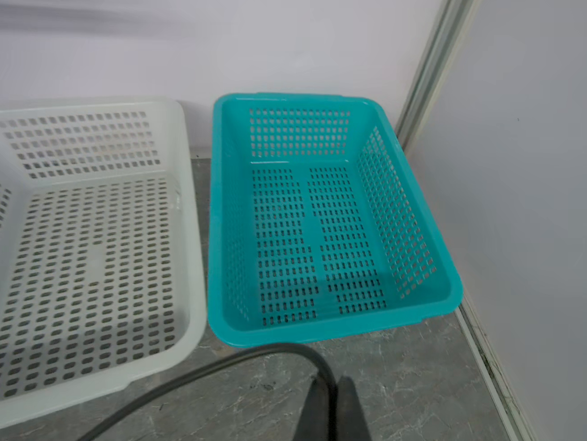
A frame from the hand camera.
Query: Suppose the picture is rotated 270 degrees counterclockwise. Is the perforated white basket at <51, 285> then in the top or bottom half?
Result: top
Query: To reach the perforated white basket at <51, 285> from the image centre, should the gripper move towards or away from the image's right edge?
Result: away from
